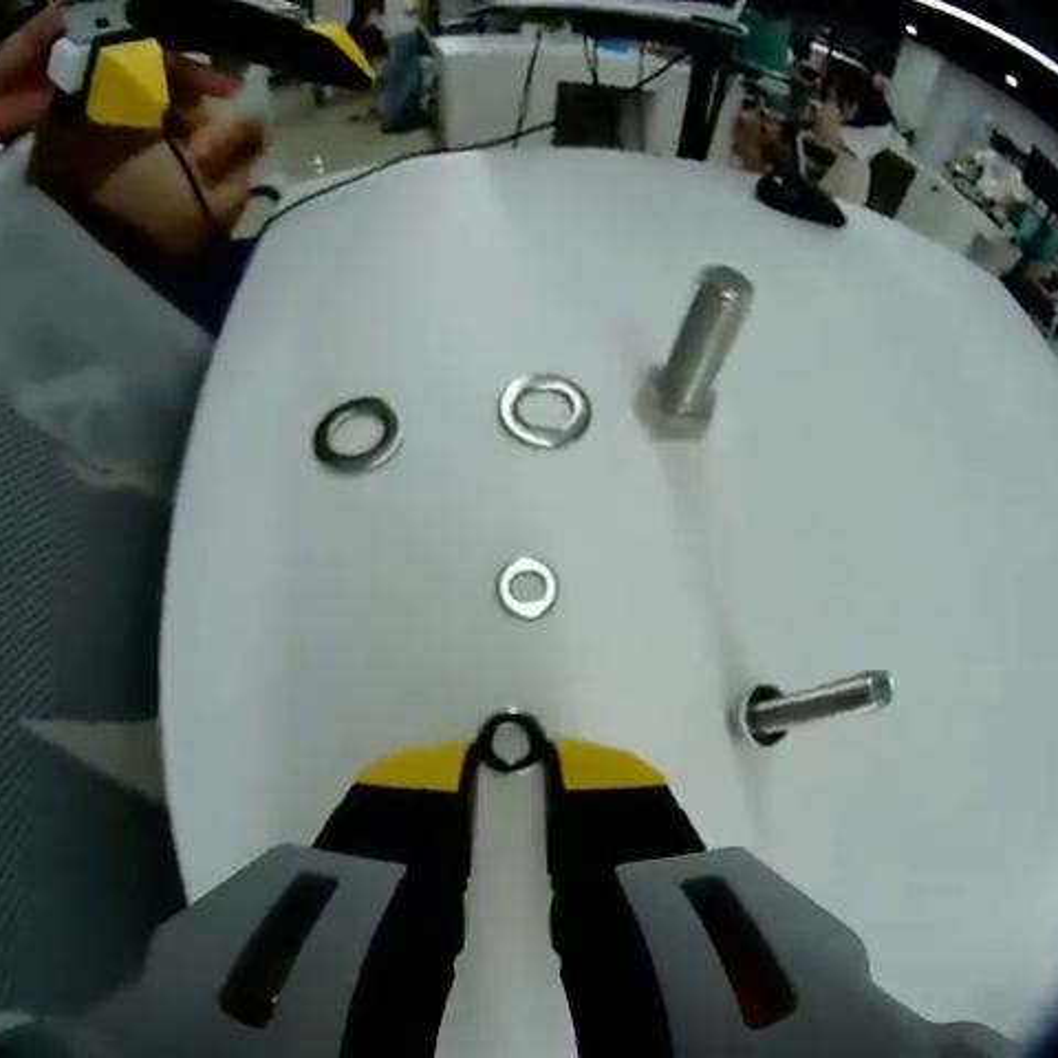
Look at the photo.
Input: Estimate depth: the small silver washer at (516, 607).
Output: 143 millimeters
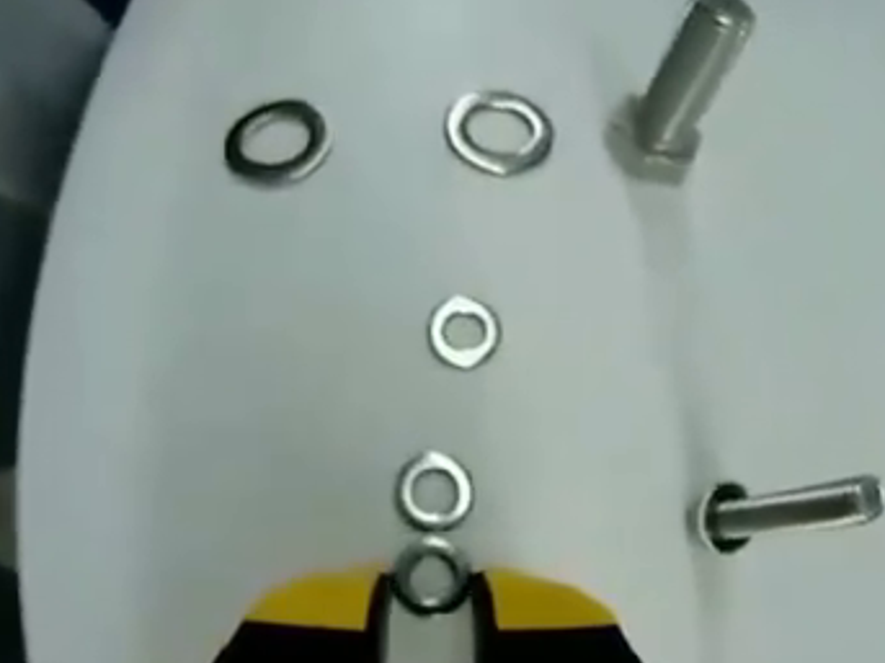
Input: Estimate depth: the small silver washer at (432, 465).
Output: 133 millimeters
